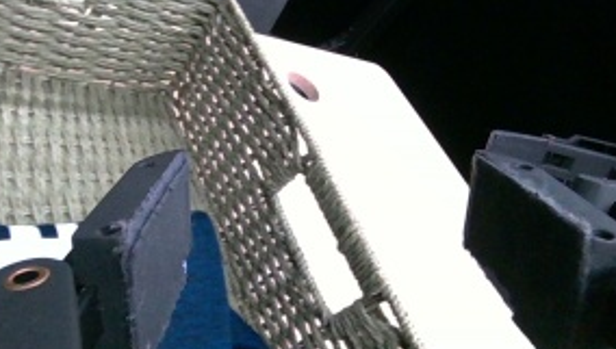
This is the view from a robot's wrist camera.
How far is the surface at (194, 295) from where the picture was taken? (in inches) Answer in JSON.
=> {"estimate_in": 9.9}
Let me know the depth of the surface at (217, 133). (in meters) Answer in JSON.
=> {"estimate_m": 0.339}
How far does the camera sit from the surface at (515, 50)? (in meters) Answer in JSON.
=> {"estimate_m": 1.541}
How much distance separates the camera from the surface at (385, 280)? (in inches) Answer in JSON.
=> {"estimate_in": 9.4}
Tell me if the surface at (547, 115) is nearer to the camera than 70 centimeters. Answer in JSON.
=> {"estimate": false}
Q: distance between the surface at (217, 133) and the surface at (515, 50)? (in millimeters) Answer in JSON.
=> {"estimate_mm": 1459}
